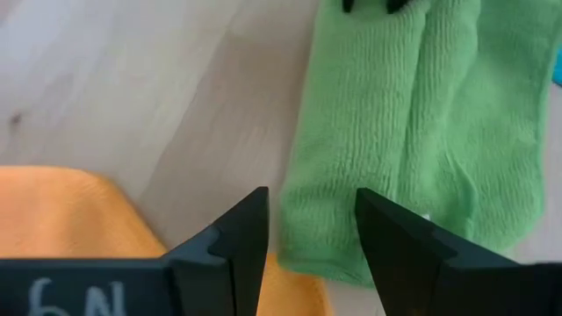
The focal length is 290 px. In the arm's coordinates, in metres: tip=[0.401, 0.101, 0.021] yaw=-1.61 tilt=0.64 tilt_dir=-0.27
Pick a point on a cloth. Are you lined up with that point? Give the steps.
Cloth: at (68, 218)
Going straight down, the gripper lands at: (302, 209)
Gap right in the image ≈ -0.093 m
Gap up in the image ≈ -0.005 m
Image right, in the arm's axes = (cos(yaw), sin(yaw)) = (cos(-1.61), sin(-1.61)) = (-0.039, -0.999)
Image up, in the arm's axes = (-sin(yaw), cos(yaw)) = (0.999, -0.039)
Move = gap right × image right + gap up × image up = -0.093 × (-0.039, -0.999) + (-0.005) × (0.999, -0.039) = (-0.001, 0.093) m
Target = tip + move = (0.401, 0.101) + (-0.001, 0.093) = (0.400, 0.194) m
Distance to move = √((-0.001)² + 0.093²) = 0.093 m
Lined up (within 0.02 m)? 0.093 ≥ 0.02, so no
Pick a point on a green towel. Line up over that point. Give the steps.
Green towel: at (420, 128)
Going straight down, the gripper lands at: (302, 209)
Gap right in the image ≈ 0.054 m
Gap up in the image ≈ 0.036 m
Image right, in the arm's axes = (cos(yaw), sin(yaw)) = (cos(-1.61), sin(-1.61)) = (-0.039, -0.999)
Image up, in the arm's axes = (-sin(yaw), cos(yaw)) = (0.999, -0.039)
Move = gap right × image right + gap up × image up = 0.054 × (-0.039, -0.999) + 0.036 × (0.999, -0.039) = (0.034, -0.055) m
Target = tip + move = (0.401, 0.101) + (0.034, -0.055) = (0.435, 0.046) m
Distance to move = √(0.034² + (-0.055)²) = 0.065 m
Lined up already (within 0.02 m)? 0.065 ≥ 0.02, so no
